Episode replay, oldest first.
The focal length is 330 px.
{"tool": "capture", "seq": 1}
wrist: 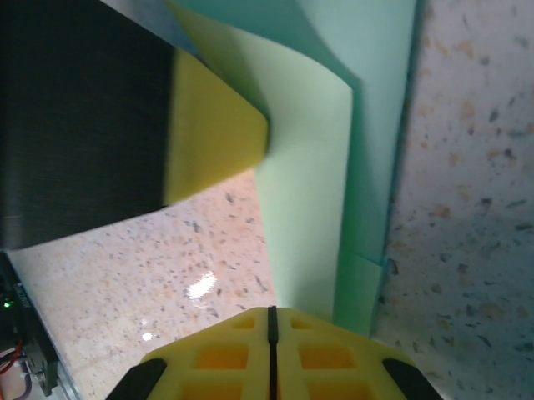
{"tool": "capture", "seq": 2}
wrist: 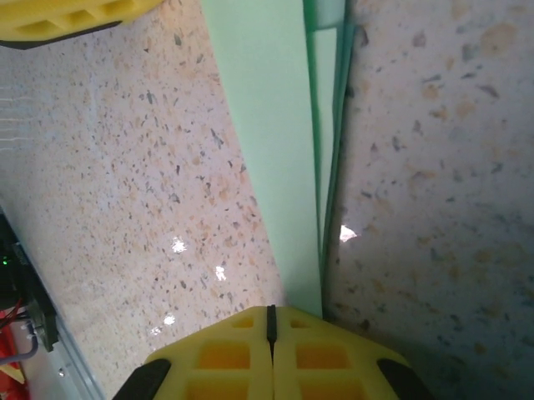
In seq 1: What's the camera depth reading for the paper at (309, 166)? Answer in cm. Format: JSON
{"answer_cm": 9.8}

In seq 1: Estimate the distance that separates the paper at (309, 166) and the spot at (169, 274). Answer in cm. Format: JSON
{"answer_cm": 10.0}

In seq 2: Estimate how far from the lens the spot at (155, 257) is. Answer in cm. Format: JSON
{"answer_cm": 14.6}

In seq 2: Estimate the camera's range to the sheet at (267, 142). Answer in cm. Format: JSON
{"answer_cm": 7.8}

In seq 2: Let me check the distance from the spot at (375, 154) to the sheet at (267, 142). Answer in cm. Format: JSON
{"answer_cm": 2.5}

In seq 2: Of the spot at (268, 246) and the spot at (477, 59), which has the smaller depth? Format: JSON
{"answer": "spot at (477, 59)"}

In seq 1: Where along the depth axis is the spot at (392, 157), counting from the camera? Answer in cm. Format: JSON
{"answer_cm": 8.2}

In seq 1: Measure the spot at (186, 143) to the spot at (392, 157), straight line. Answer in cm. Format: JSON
{"answer_cm": 5.1}

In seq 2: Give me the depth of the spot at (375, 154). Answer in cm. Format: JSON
{"answer_cm": 6.7}

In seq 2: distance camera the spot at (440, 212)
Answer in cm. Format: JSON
{"answer_cm": 6.1}

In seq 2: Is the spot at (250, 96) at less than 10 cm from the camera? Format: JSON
{"answer": true}

